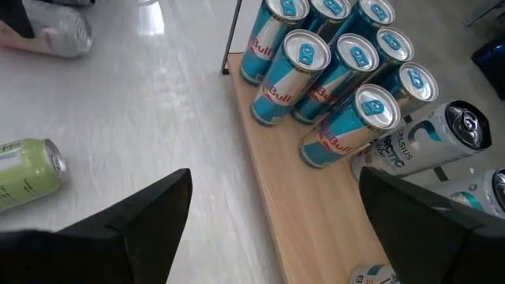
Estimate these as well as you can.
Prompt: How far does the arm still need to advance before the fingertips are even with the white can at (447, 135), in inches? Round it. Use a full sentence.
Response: Projected onto the approach axis, the distance from the fingertips to the white can at (447, 135) comes to 5 in.

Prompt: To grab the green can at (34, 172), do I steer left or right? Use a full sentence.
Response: From the hand's current position, the green can at (34, 172) is to the left.

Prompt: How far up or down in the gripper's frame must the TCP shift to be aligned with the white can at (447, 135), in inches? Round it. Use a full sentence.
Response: For the arm to point straight at the white can at (447, 135), its up/down shift in the gripper frame is 1 in down.

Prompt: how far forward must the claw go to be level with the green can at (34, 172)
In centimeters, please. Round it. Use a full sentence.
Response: The fingertips would draw even with the green can at (34, 172) after a forward move of 13 cm.

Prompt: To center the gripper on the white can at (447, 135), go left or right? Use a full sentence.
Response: To bring the tool in line with the white can at (447, 135), nudge it right.

